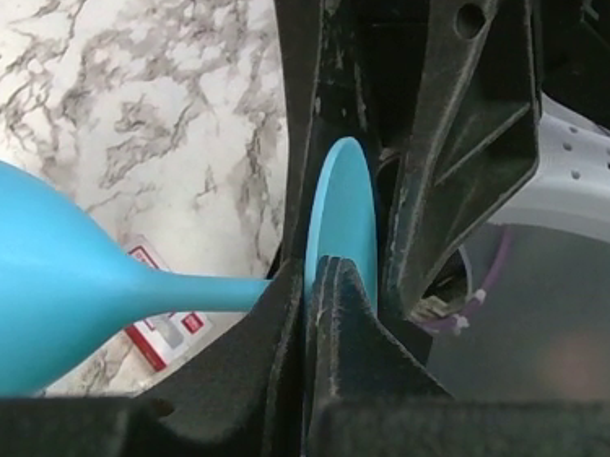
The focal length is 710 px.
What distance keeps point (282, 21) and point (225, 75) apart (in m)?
0.304

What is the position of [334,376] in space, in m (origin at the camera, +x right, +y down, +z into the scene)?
(0.004, 0.018, 0.085)

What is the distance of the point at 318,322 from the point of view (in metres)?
0.106

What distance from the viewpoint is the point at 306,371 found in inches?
3.46

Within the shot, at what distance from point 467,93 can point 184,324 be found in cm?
24.6

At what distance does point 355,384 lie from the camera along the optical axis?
0.082 metres

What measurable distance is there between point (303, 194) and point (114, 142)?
0.270 meters

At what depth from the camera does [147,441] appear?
0.122 feet

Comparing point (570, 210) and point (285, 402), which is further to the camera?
point (570, 210)

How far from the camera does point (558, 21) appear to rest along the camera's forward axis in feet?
0.882

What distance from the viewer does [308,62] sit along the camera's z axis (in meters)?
0.204

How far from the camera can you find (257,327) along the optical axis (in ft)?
0.341

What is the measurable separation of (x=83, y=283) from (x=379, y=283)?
0.252ft

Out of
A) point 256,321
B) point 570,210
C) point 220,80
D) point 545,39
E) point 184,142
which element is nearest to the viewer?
point 256,321

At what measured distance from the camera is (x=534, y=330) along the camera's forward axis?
22.08 inches

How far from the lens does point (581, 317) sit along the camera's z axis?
597 millimetres

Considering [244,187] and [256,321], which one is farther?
[244,187]

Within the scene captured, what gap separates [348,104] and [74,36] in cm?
30.1

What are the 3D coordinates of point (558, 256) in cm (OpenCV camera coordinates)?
(22.5, 2.4, 61.4)

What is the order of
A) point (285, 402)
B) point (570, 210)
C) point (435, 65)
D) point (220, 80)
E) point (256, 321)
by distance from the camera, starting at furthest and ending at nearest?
point (220, 80) > point (570, 210) > point (435, 65) > point (256, 321) > point (285, 402)

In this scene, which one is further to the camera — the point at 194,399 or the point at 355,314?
the point at 355,314

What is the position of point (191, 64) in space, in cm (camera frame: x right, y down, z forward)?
(-7.9, -11.6, 49.5)

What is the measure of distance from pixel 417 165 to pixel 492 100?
42mm
